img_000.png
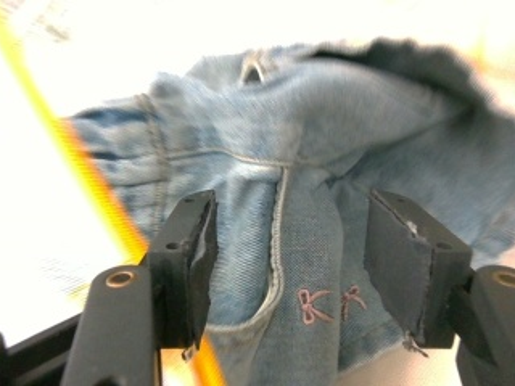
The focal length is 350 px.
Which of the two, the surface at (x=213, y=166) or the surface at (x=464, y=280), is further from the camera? surface at (x=213, y=166)
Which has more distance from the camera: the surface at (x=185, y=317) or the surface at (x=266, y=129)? surface at (x=266, y=129)
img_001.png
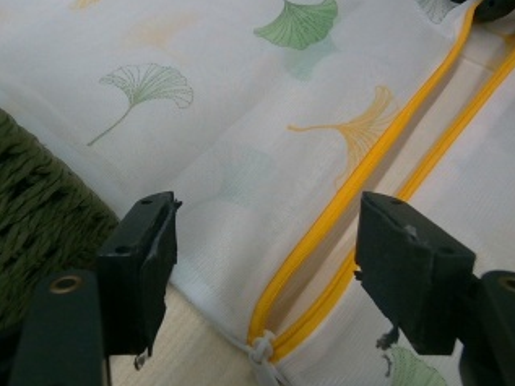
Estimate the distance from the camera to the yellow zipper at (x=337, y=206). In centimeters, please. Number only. 16
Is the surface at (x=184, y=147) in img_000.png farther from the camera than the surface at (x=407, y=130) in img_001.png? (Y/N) N
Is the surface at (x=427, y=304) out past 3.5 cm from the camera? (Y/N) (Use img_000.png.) Y
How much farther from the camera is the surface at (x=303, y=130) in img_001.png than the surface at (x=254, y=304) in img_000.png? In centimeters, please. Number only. 7
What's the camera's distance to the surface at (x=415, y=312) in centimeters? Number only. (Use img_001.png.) 7
